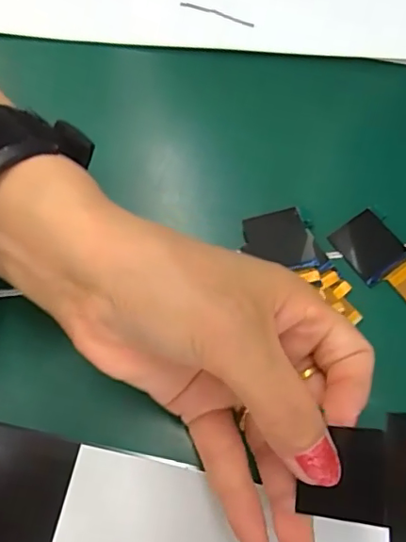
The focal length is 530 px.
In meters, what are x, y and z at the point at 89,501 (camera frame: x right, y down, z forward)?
(-0.047, 0.097, 0.222)

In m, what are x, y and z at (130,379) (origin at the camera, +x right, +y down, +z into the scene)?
(-0.026, 0.040, 0.192)

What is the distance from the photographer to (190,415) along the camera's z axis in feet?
0.645

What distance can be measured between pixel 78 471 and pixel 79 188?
119 mm

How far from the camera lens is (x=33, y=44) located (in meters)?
0.303

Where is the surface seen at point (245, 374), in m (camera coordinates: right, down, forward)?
(0.013, 0.031, 0.157)

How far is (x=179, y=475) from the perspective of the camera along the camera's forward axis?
22.3 centimetres

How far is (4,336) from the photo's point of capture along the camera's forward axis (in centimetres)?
25.0

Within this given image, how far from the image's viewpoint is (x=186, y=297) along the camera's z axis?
0.537ft

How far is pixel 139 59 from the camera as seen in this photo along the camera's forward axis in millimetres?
302

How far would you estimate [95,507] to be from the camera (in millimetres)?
221

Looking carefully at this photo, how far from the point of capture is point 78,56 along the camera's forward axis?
0.999 feet

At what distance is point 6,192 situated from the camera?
19.3 centimetres
